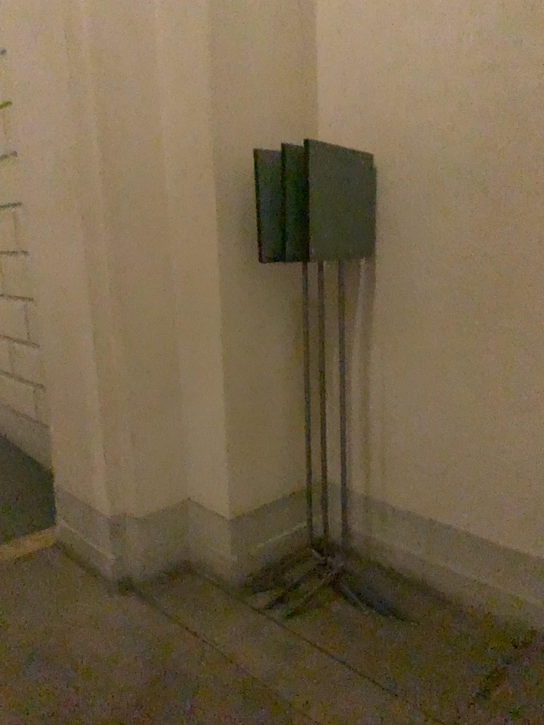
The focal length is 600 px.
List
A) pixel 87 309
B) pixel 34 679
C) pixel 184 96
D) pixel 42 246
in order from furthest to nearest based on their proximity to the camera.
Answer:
pixel 42 246 > pixel 87 309 > pixel 184 96 > pixel 34 679

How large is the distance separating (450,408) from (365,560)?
35.2 inches

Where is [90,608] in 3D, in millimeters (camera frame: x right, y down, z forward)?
(-739, 1044, 2457)

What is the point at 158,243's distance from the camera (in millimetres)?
2463

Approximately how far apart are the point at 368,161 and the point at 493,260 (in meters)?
0.65

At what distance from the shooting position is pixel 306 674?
2055mm

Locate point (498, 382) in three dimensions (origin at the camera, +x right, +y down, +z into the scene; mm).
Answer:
(830, 101, 2182)

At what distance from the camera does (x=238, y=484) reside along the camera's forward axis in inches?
101

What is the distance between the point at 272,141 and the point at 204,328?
2.66 feet

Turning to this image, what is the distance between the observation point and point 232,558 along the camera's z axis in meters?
2.60

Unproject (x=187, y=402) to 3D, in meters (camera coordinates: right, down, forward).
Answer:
(-0.36, 0.21, 2.59)

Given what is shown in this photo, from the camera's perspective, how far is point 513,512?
2.23 metres

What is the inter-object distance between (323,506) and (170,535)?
2.49 ft

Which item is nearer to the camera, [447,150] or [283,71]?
[447,150]

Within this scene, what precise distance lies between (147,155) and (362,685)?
210cm

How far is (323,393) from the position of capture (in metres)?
2.78

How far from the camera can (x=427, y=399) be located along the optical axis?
2.42m

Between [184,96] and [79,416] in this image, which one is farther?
[79,416]

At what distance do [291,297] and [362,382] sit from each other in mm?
491

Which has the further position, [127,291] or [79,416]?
[79,416]

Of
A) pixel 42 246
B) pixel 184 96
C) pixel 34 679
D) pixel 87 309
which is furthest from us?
pixel 42 246

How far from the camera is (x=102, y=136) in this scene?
230cm

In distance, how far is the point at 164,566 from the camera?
8.76ft
